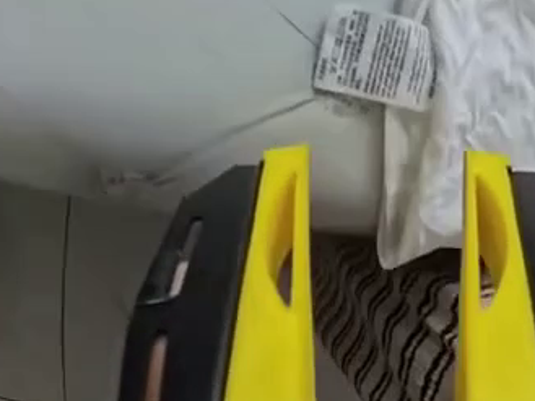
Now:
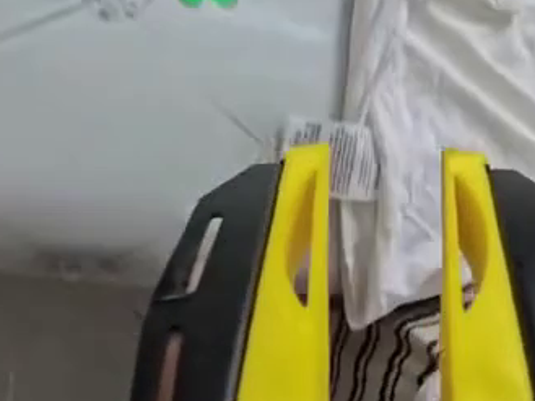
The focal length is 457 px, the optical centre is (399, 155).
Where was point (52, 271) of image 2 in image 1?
[97, 181]
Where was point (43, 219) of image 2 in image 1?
[85, 120]
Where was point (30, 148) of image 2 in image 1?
[75, 47]
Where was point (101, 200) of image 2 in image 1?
[145, 100]
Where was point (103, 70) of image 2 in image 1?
out of view
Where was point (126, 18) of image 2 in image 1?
out of view
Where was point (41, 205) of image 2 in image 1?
[84, 105]
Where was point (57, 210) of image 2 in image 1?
[100, 110]
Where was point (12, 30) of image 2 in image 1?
out of view
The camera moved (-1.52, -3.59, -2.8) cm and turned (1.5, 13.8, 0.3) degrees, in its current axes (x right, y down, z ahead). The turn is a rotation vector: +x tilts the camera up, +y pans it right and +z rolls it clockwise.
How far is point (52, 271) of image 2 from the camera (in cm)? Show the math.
Match in image 1: (97, 181)
Lens distortion: too large to triangulate
Estimated depth ≈ 16.7 cm
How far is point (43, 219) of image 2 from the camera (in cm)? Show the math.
Match in image 1: (85, 120)
Lens distortion: too large to triangulate
Estimated depth ≈ 15.3 cm
